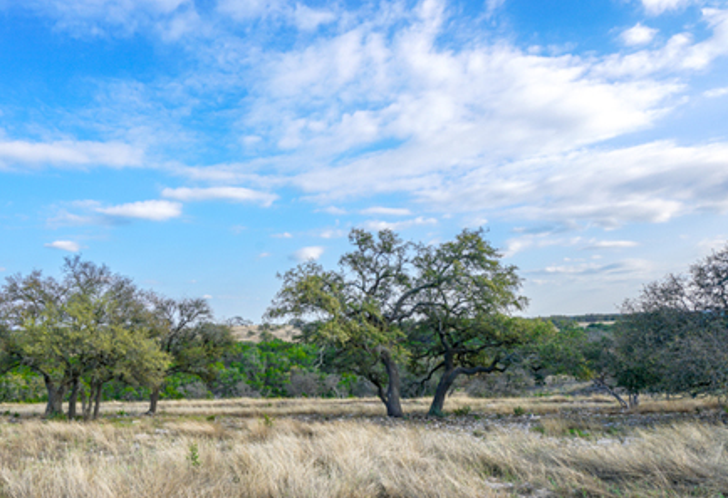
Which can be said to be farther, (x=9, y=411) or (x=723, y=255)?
(x=9, y=411)

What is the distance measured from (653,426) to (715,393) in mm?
2397

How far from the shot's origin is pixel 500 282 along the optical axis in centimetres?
2068

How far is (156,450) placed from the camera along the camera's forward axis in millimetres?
9097

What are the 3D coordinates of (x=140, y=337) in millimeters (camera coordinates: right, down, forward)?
(-11025, 4408, 21255)

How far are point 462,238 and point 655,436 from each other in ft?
40.3

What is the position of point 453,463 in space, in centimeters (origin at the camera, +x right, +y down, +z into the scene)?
(140, 350, 763)

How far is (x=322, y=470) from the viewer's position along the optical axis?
24.1 feet

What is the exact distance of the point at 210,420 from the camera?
19.9m

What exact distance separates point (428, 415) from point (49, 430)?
15.7 meters

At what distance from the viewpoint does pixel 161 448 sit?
921 centimetres

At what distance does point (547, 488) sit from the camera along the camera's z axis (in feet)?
22.5

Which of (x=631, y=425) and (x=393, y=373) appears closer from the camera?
(x=631, y=425)

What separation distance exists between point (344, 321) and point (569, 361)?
33.1ft

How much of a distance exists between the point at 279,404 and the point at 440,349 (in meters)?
17.6

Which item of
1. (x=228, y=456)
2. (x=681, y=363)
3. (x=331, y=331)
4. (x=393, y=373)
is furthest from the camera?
(x=393, y=373)

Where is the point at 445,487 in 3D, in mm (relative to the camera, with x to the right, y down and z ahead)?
(1021, 3142, 6159)

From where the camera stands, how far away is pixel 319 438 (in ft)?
36.5

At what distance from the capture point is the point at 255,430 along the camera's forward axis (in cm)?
1324

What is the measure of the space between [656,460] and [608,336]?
18.7m

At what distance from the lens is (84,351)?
19.9 m

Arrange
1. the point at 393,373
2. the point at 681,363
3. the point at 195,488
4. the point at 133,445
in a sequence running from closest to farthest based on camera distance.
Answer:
the point at 195,488
the point at 133,445
the point at 681,363
the point at 393,373

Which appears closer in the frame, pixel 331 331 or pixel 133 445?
pixel 133 445
